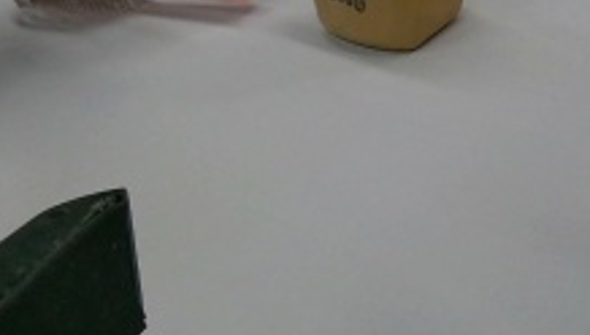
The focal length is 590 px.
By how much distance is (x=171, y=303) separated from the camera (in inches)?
8.45

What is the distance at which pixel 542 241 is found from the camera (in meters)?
0.193

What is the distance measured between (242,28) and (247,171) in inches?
5.87

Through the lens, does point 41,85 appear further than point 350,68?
Yes

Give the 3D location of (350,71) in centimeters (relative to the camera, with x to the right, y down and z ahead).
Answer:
(3.0, -5.1, 31.0)

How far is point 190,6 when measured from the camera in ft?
1.410

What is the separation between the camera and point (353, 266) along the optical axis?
207 mm

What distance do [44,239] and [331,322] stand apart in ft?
0.423

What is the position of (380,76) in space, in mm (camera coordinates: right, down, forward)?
(44, -46, 299)

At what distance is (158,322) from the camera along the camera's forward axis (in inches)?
8.25

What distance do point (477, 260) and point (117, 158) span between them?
18.2 centimetres

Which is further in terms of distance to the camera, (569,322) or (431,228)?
(431,228)

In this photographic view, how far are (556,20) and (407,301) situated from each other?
7.83 inches

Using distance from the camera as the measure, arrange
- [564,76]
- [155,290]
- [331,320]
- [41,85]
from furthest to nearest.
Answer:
[41,85] → [564,76] → [155,290] → [331,320]

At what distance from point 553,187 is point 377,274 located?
0.075 metres

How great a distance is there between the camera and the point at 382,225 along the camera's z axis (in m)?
0.218

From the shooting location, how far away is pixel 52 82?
0.380 m

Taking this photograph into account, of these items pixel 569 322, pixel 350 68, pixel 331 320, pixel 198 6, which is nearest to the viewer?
pixel 569 322

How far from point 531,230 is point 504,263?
0.059ft

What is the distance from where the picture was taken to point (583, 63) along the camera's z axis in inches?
10.53

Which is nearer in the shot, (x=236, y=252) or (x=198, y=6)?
(x=236, y=252)

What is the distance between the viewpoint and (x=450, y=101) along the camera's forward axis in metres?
0.269

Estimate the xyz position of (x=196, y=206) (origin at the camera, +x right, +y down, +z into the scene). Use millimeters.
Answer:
(-40, 16, 253)
